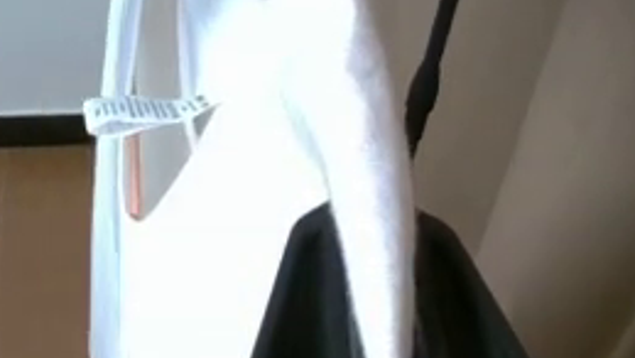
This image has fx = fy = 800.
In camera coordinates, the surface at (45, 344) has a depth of 144.5 centimeters.
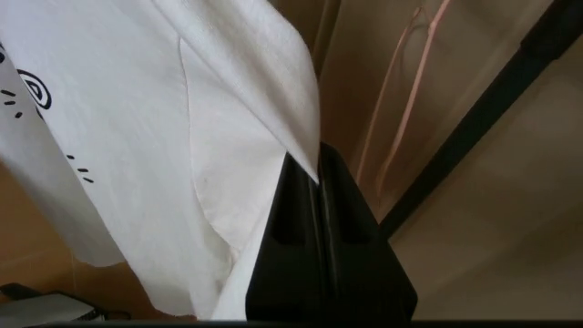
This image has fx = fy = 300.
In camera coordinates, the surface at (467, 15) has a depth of 39.2 centimeters.
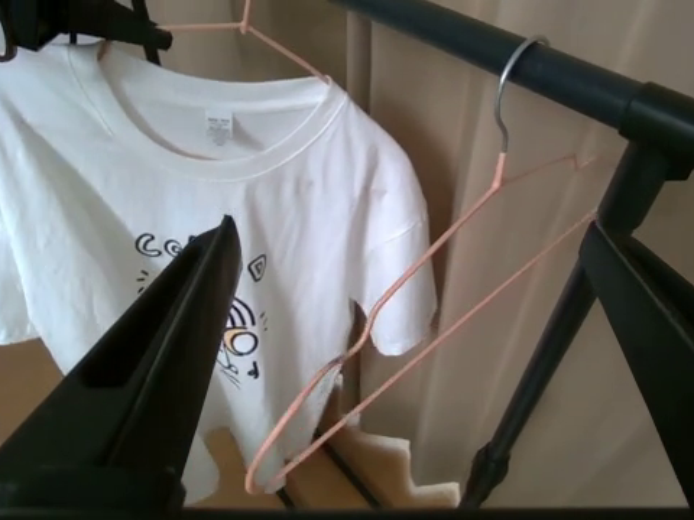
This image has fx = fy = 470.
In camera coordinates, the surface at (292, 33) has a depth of 68.0 centimeters.
